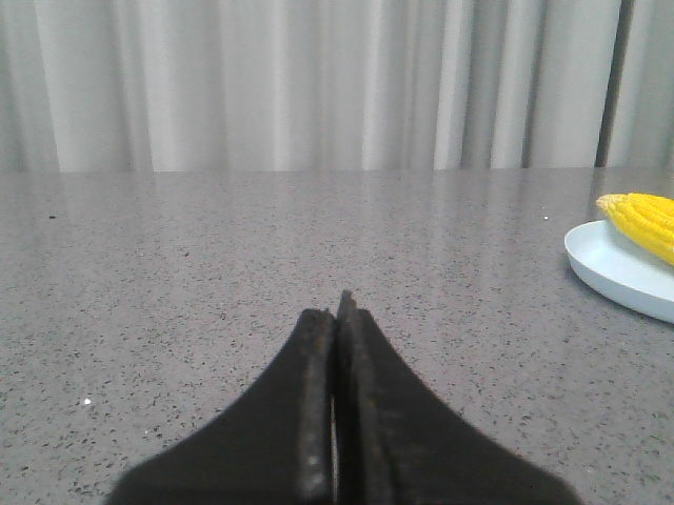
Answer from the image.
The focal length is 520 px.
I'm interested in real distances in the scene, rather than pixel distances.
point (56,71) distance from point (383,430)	78 cm.
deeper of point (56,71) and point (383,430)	Point (56,71).
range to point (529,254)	45 cm.
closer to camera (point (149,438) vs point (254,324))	Point (149,438).
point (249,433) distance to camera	7 cm.
